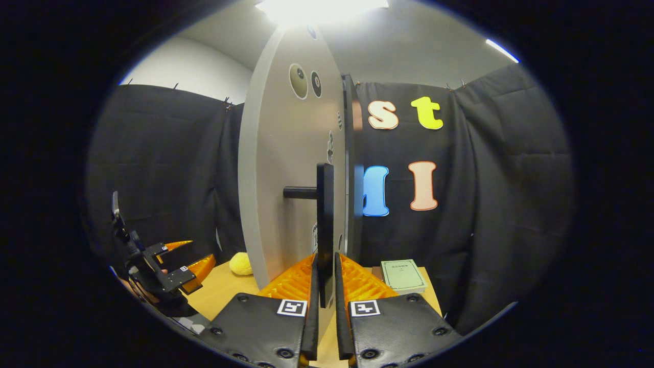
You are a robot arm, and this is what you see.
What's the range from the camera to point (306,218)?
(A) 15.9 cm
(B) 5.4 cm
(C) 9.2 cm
(A) 15.9 cm
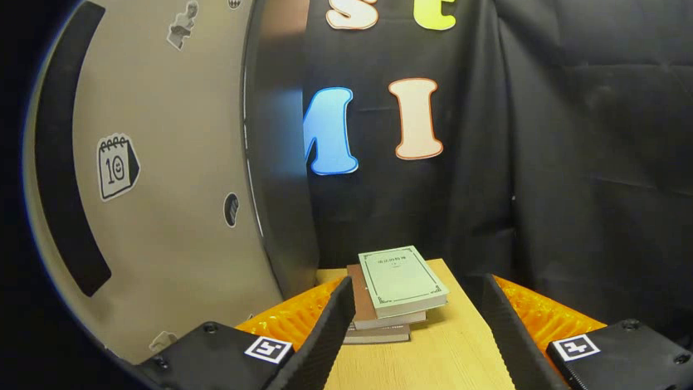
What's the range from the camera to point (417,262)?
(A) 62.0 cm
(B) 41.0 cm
(A) 62.0 cm
